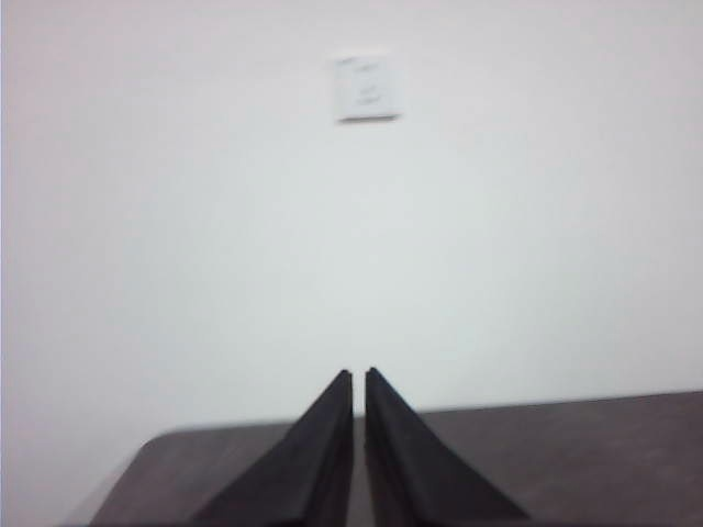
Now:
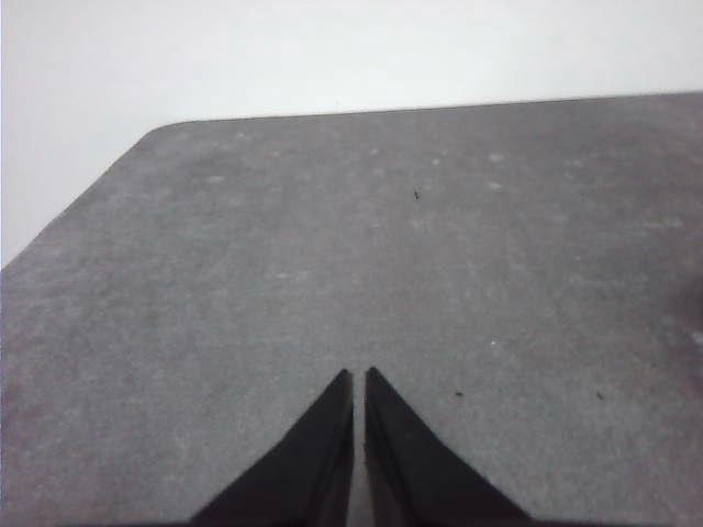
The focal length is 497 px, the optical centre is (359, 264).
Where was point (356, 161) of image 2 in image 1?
hidden
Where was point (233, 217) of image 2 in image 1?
out of view
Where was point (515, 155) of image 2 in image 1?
hidden
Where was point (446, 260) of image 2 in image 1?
out of view
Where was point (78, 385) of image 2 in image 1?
out of view
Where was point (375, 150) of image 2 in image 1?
hidden
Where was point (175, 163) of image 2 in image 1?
[163, 494]
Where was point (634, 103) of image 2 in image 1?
[569, 412]
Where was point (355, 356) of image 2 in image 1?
out of view
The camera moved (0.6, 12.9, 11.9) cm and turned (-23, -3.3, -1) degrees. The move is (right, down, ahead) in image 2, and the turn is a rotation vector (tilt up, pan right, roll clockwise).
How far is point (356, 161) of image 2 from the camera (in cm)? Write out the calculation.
Same point in image 1: hidden, so can't triangulate
Depth ≈ 55.1 cm
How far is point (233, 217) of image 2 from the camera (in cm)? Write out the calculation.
Same point in image 1: out of view, so can't triangulate
Depth ≈ 45.4 cm
